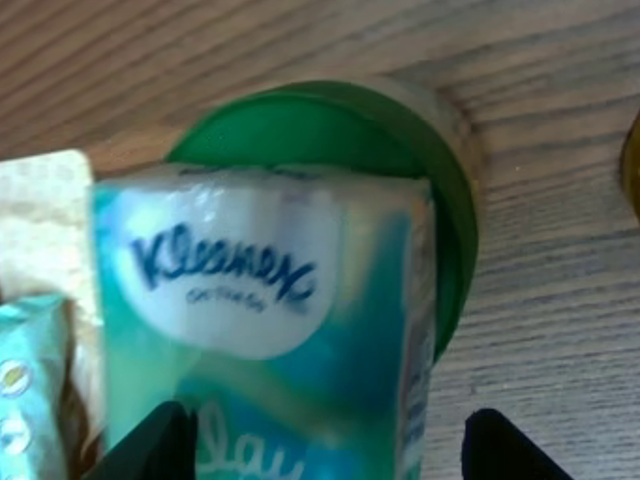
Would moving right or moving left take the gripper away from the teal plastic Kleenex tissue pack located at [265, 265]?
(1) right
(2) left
1
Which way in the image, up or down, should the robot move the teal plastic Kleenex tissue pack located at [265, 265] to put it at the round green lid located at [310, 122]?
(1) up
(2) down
1
